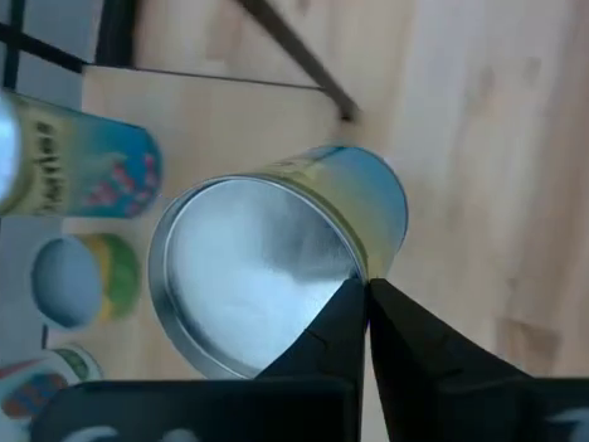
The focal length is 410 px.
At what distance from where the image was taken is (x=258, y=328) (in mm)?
127

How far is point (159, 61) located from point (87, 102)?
0.068 m

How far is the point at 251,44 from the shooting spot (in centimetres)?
31.2

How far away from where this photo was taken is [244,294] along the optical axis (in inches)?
5.01

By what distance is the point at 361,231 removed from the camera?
11.5cm

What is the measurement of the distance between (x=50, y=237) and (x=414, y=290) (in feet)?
0.803

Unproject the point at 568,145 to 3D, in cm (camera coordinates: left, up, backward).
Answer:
(-16.6, 4.6, -23.4)

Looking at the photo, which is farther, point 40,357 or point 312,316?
point 40,357

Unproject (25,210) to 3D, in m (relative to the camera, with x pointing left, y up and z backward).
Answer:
(0.137, 0.005, -0.219)

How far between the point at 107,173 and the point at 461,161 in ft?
0.719

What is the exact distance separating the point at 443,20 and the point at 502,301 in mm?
186

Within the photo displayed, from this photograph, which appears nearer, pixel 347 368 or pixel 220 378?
pixel 347 368

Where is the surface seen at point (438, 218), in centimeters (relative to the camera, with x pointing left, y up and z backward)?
(-9.5, 0.2, -26.2)

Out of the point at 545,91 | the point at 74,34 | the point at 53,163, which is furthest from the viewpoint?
the point at 74,34

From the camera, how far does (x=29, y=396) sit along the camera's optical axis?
263mm

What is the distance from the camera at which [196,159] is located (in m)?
0.279

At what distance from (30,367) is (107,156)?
0.498 feet

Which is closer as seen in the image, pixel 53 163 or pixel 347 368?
pixel 347 368

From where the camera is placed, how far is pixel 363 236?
4.50 inches

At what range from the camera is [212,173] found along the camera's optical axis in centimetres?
27.4

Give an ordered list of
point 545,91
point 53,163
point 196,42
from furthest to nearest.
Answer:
point 196,42, point 545,91, point 53,163

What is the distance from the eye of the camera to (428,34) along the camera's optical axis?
264 mm

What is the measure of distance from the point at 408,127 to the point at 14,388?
29.8 cm
